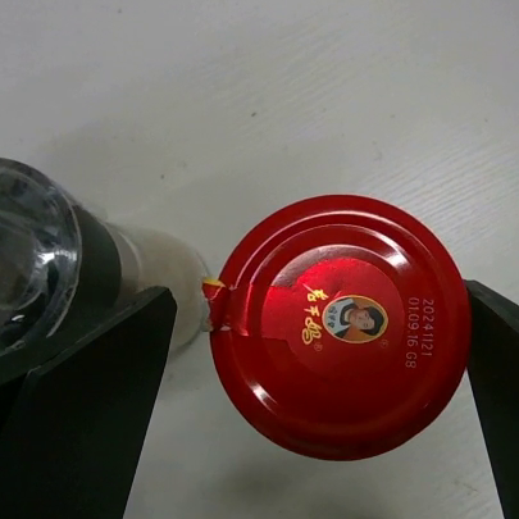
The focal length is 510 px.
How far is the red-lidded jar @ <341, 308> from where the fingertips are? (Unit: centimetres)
About 2.5 centimetres from the red-lidded jar @ <341, 308>.
